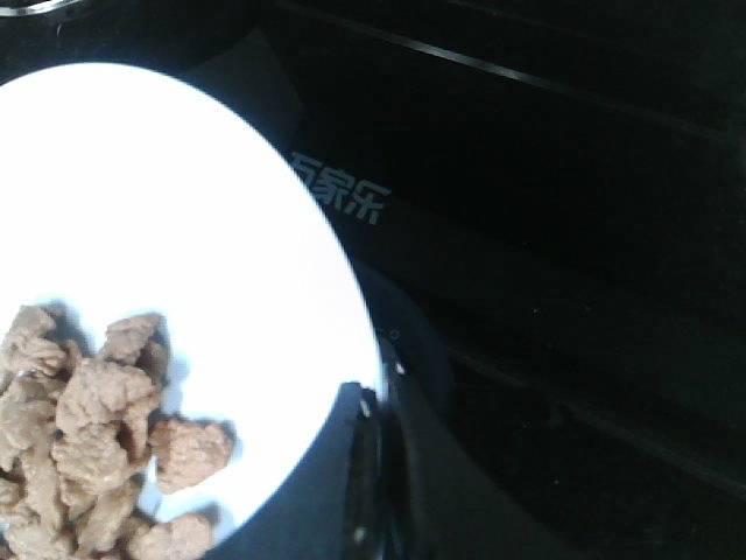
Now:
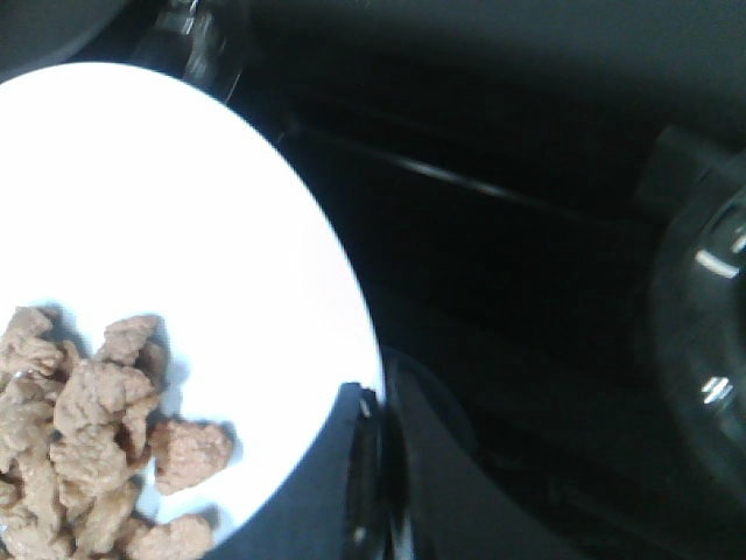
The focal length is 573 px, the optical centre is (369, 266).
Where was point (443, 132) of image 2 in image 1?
out of view
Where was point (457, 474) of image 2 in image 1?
on the gripper
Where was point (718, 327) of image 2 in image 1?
out of view
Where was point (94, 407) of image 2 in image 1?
moved
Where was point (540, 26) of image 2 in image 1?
out of view
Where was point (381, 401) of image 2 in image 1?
on the gripper
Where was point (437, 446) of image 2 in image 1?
on the gripper
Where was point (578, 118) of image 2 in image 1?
out of view
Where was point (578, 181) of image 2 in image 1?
out of view
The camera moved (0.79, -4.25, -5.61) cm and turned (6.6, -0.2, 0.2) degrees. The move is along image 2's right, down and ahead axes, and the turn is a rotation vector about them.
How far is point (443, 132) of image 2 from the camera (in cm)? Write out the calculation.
Same point in image 1: out of view, so can't triangulate
Depth by eye ≈ 30.6 cm
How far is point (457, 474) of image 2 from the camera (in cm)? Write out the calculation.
Same point in image 1: it moves with the camera, so can't triangulate
Depth by eye ≈ 7.8 cm
